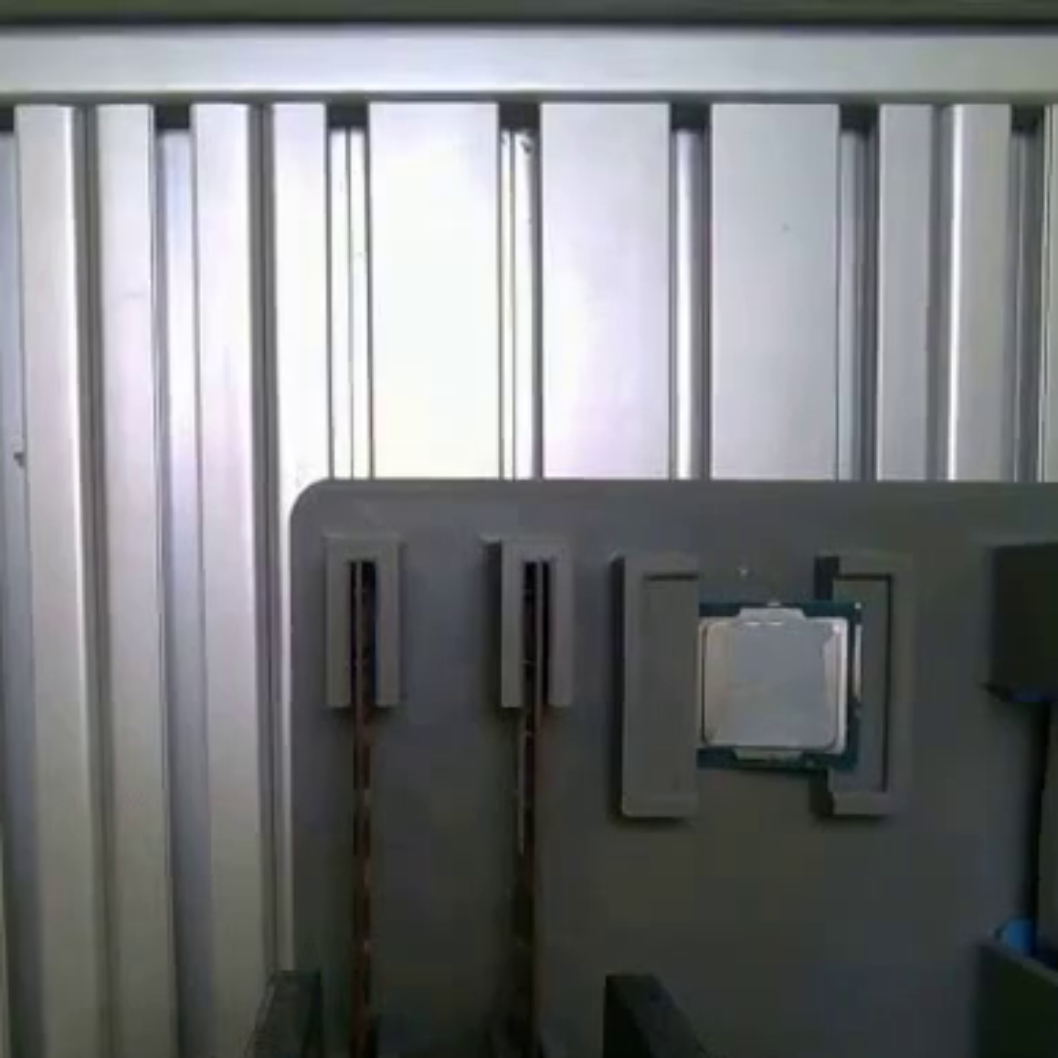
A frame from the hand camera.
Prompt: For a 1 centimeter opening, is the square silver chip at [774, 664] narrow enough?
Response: No.

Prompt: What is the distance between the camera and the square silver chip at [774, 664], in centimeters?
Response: 23.7 centimeters.

